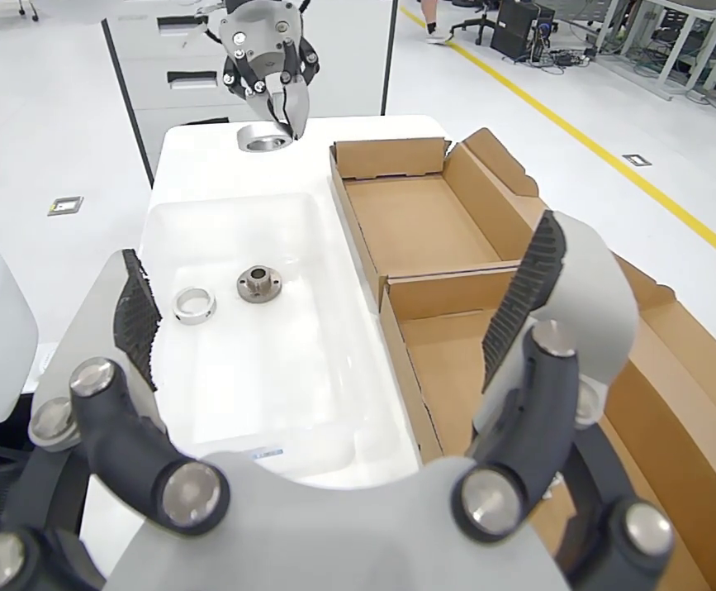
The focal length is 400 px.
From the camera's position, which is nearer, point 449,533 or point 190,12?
point 449,533

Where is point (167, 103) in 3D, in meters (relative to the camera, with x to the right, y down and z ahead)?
(-0.533, -0.518, 1.001)

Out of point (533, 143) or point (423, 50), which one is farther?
point (423, 50)

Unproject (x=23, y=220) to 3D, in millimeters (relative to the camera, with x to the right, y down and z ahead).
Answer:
(-1334, -287, 1484)

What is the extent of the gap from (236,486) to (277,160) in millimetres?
718

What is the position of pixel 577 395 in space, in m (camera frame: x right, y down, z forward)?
(0.040, 0.019, 0.078)

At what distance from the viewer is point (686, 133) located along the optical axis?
250.3 cm

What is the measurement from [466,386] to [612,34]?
4.712m

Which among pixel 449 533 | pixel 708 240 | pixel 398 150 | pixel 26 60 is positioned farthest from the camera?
pixel 26 60

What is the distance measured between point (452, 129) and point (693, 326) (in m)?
2.076

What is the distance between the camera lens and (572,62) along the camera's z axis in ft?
10.925

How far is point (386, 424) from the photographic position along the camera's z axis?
41.4cm

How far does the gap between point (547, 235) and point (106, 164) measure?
2.142m

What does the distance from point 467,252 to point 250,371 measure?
1.113 ft

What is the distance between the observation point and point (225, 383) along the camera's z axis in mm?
426

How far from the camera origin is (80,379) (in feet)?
0.247

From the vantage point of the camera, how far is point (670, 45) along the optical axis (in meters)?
3.390

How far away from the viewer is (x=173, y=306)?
1.549 feet

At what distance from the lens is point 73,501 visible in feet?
0.240

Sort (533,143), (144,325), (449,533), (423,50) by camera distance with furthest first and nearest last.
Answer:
(423,50) > (533,143) > (144,325) > (449,533)

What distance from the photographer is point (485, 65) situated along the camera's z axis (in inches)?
123.32

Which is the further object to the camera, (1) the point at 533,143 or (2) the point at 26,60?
(2) the point at 26,60

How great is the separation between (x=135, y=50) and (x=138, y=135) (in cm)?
23.4
